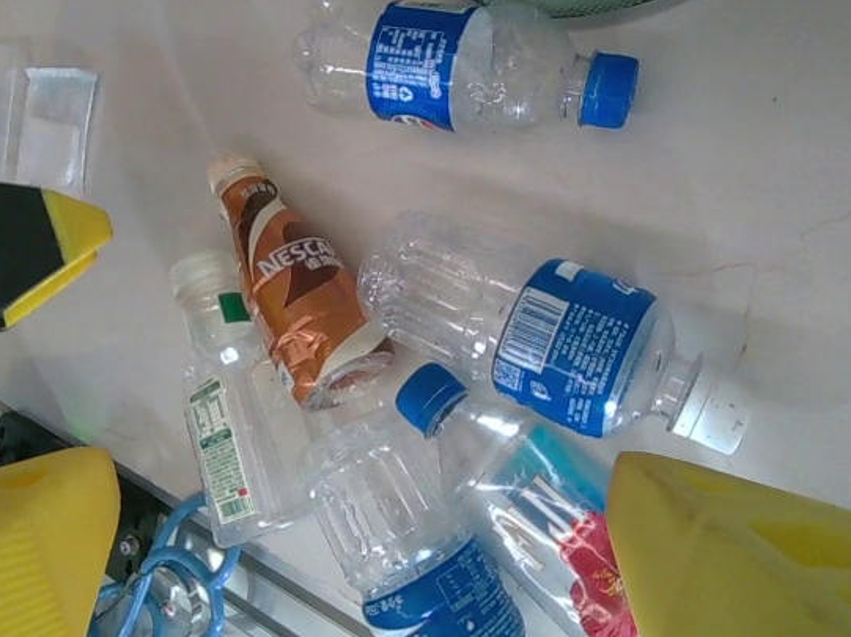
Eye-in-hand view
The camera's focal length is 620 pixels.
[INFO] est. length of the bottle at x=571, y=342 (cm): 15.9
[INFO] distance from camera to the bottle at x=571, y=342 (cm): 22.9
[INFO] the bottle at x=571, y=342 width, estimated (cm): 5.8
